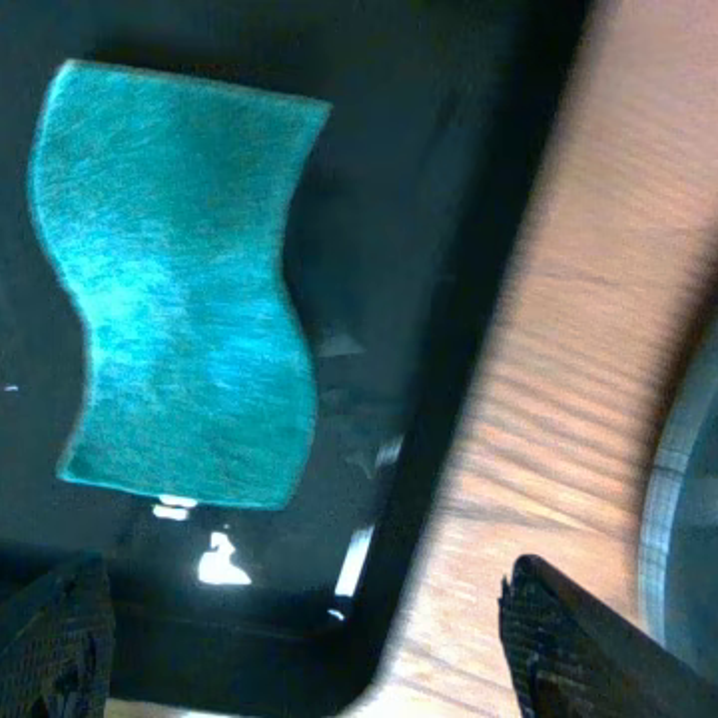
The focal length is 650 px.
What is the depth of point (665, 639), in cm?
24.1
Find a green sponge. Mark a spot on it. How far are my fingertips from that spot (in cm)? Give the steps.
Where the fingertips would meet: pixel (301, 589), depth ≈ 9.5 cm
Green sponge: pixel (168, 160), depth ≈ 16.5 cm
Forward = object depth - fingertip depth = 16.5 - 9.5 = 7.0 cm
Right of the fingertips ≈ -3.5 cm
Down from the fingertips ≈ -8.5 cm
Distance = √(forward² + right² + down²) = √(7.0² + (-3.5)² + (-8.5)²) = 11.6 cm
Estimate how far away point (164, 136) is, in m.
0.164
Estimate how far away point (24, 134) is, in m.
0.182
